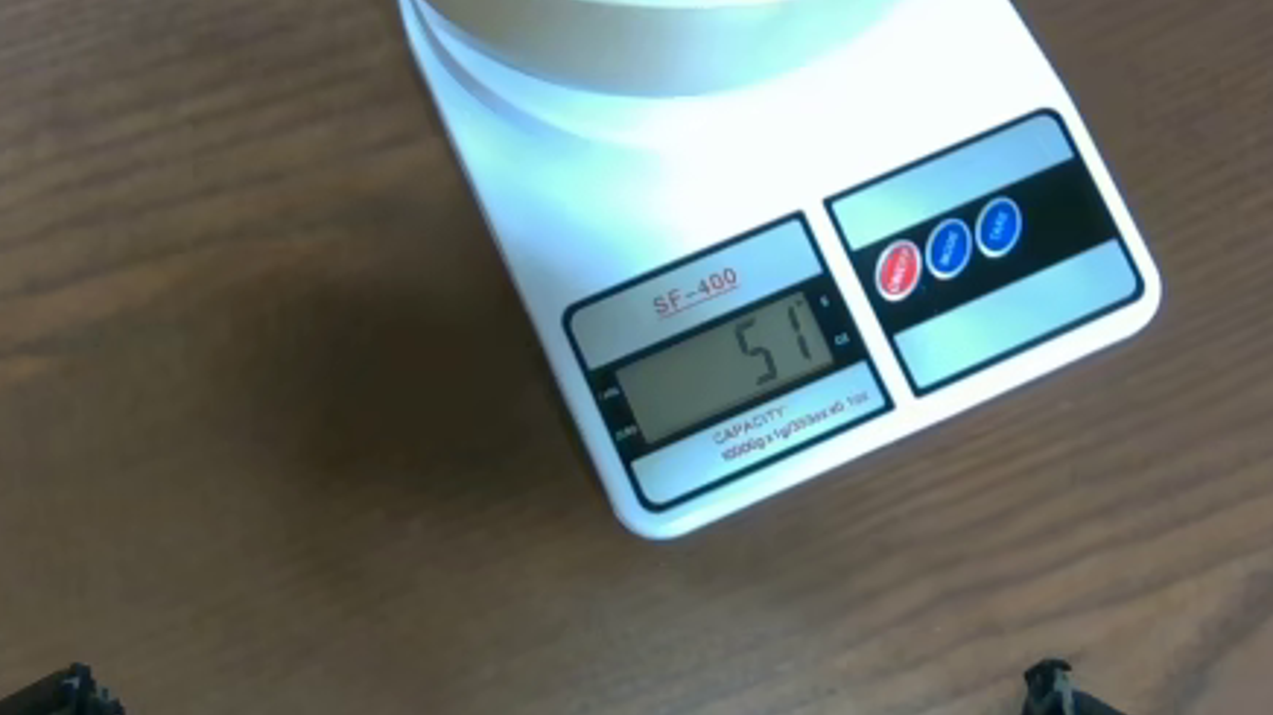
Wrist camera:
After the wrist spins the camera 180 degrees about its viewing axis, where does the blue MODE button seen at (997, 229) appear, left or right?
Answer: left
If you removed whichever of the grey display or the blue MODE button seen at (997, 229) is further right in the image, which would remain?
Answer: the grey display
